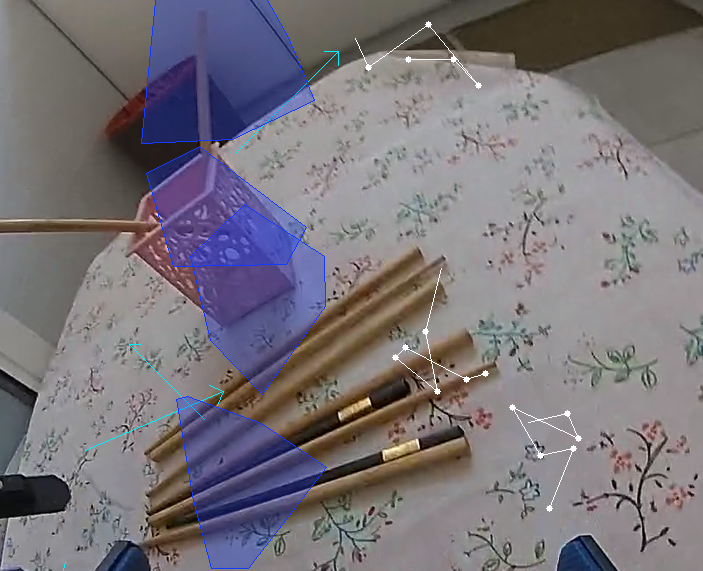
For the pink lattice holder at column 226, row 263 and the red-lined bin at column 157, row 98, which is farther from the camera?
the red-lined bin
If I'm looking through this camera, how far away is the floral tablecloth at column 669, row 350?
21.6 cm
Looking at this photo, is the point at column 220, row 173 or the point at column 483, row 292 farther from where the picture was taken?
the point at column 220, row 173
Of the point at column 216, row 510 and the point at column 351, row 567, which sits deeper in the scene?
the point at column 216, row 510
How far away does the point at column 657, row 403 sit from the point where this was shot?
20.3 cm
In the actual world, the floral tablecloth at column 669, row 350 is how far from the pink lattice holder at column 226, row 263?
27.8 cm
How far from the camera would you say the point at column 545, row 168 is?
33.6 cm
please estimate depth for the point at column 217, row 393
34.7 cm
